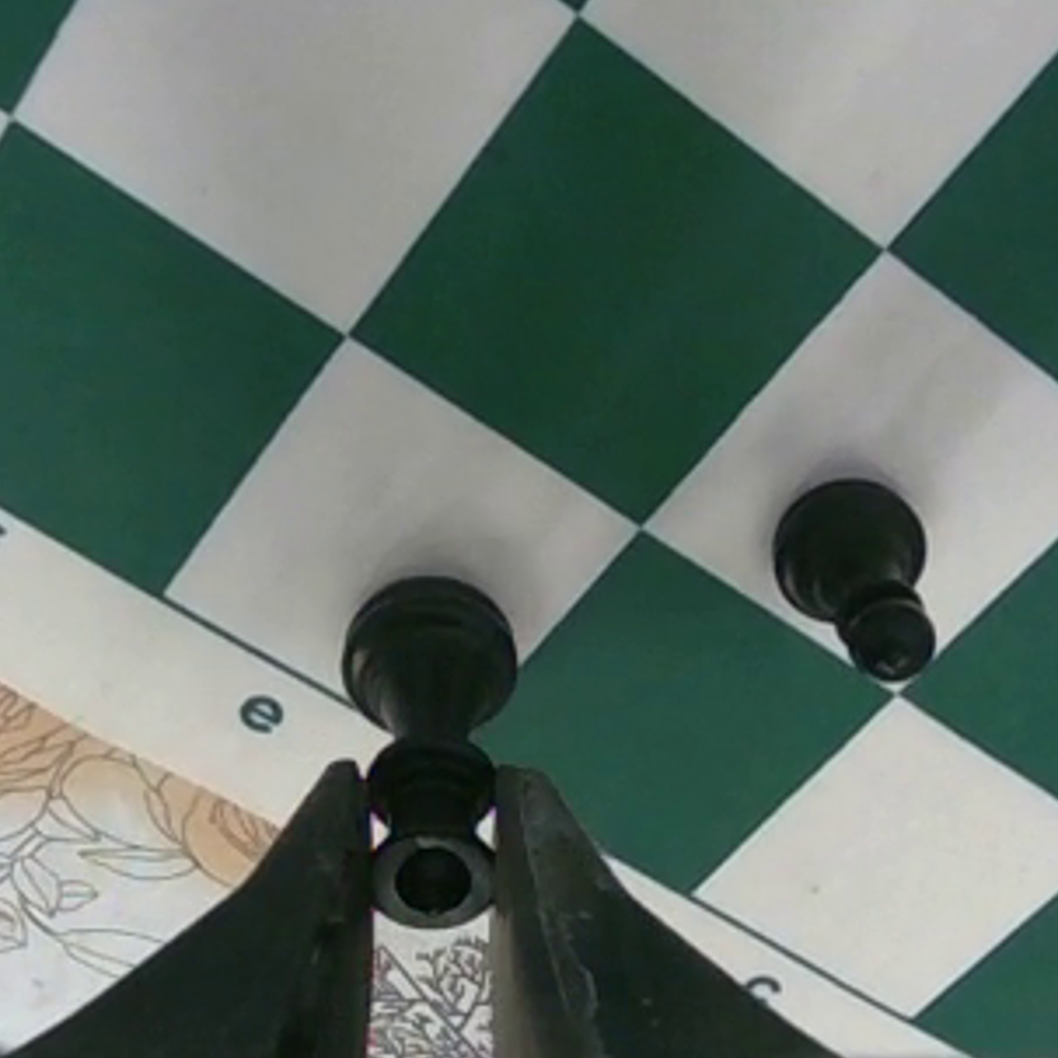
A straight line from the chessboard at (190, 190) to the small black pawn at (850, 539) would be 7.4 centimeters long.
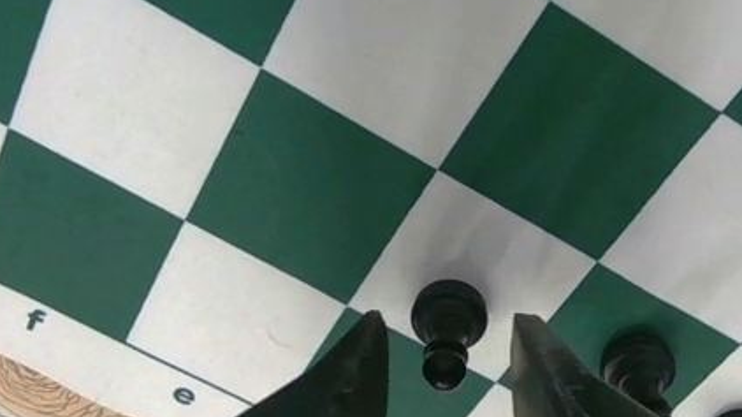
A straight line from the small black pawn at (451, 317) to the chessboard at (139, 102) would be 7.2 centimeters long.
